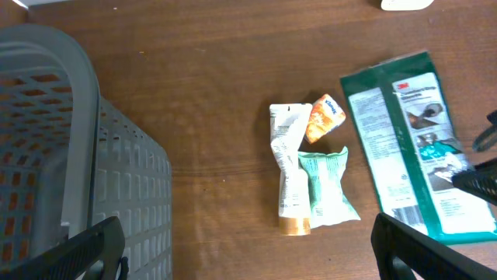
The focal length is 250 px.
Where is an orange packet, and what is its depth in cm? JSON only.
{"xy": [327, 119], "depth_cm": 41.8}
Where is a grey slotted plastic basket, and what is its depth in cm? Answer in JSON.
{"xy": [85, 167], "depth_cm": 16.6}
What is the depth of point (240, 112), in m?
0.461
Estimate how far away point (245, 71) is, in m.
0.478
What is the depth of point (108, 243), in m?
0.085
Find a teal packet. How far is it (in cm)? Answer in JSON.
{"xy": [331, 209], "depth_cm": 37.4}
